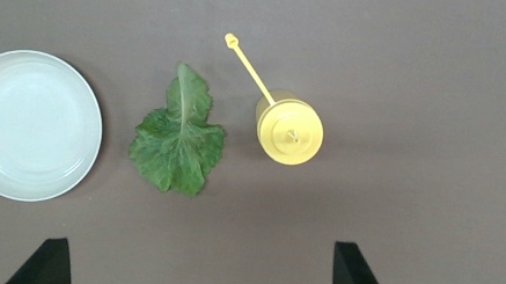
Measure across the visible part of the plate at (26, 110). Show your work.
Actual size ~ 19.9 cm
Opposite edges: (27, 50), (27, 201)
Apparent size = 201 - 50 = 151 px
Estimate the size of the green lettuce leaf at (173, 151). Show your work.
Actual size ~ 14.0 cm
Opposite edges: (152, 183), (210, 96)
Apparent size = sqrt((210 - 152)**2 + (183 - 96)**2) = 105 px
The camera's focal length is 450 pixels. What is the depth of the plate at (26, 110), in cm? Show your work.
Depth = focal length * actual size / apparent size = 450 * 19.9 / 151 = 59.3 cm
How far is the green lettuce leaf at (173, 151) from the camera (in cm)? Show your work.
Depth = focal length * actual size / apparent size = 450 * 14.0 / 105 = 60.0 cm
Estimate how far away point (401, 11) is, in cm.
58.1
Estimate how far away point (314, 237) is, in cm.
60.6
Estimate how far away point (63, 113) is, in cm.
59.5
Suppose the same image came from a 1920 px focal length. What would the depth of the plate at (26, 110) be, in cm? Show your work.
Depth = focal length * actual size / apparent size = 1920 * 19.9 / 151 = 253.0 cm
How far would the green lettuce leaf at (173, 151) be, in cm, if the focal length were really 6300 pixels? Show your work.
Depth = focal length * actual size / apparent size = 6300 * 14.0 / 105 = 840.0 cm
